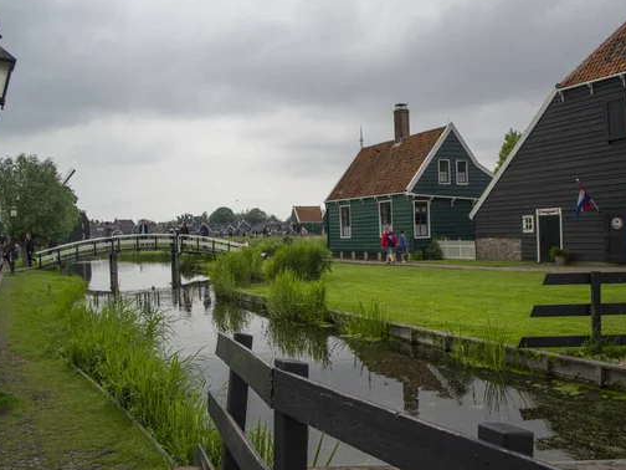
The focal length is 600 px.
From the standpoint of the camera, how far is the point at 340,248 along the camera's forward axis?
116 feet

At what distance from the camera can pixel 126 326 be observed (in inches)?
382

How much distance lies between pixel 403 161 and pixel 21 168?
83.6 feet

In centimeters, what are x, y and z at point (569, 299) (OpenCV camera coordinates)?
(559, 139, 1286)

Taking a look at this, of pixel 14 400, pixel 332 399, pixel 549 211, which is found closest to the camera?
pixel 332 399

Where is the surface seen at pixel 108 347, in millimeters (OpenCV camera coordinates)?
(-2849, 1569, 8490)

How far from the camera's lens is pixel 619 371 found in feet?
24.1

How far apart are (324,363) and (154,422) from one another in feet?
14.9

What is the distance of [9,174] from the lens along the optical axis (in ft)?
131

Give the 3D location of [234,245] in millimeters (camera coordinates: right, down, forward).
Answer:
(-4254, 569, 32593)

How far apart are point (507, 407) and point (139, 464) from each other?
450 cm

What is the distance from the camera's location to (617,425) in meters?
6.41

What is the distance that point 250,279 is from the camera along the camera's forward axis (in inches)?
878

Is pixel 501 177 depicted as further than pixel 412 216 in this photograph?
No

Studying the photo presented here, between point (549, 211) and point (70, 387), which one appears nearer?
point (70, 387)

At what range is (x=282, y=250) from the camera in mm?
20808

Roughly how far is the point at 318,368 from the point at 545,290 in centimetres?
728

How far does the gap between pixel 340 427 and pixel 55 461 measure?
4.11m

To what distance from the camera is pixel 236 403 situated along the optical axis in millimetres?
3303

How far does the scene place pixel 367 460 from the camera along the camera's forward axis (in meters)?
5.91

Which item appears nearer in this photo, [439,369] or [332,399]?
[332,399]

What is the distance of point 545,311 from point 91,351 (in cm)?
642

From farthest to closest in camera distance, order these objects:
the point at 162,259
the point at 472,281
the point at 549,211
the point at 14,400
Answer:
the point at 162,259 → the point at 549,211 → the point at 472,281 → the point at 14,400
